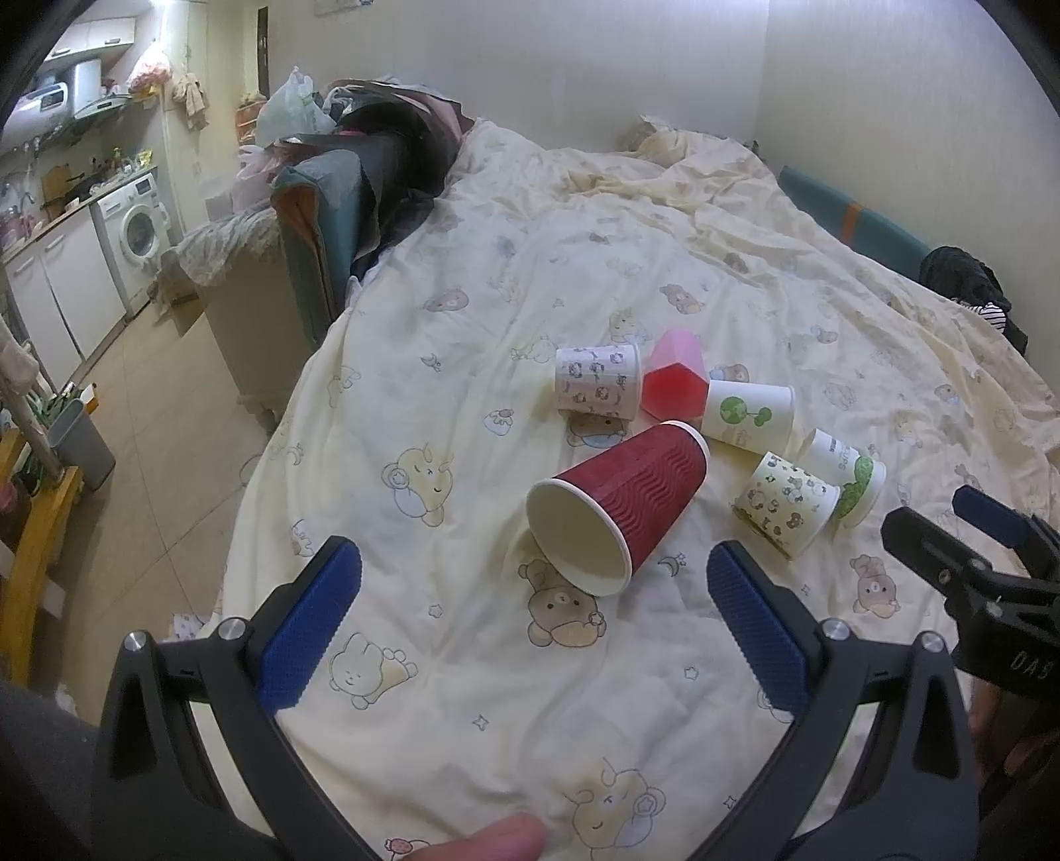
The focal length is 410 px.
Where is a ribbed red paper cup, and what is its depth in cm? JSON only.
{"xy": [597, 518], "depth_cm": 21.8}
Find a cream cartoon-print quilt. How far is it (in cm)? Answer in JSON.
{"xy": [476, 689], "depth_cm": 20.0}
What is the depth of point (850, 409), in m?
0.39
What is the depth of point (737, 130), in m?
1.25
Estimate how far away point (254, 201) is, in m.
0.60
